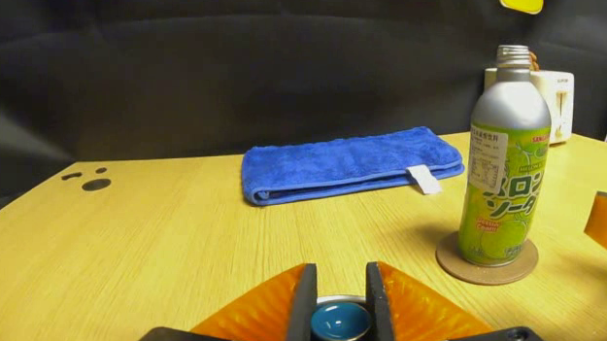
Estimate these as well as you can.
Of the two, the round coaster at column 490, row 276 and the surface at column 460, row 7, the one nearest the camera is the round coaster at column 490, row 276.
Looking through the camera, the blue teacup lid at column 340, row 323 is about 11 cm away.
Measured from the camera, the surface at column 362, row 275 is 25 cm away.
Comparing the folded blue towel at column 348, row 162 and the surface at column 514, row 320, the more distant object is the folded blue towel at column 348, row 162.
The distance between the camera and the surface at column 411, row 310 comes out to 10 cm.
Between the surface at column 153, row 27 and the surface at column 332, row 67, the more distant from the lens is the surface at column 332, row 67.
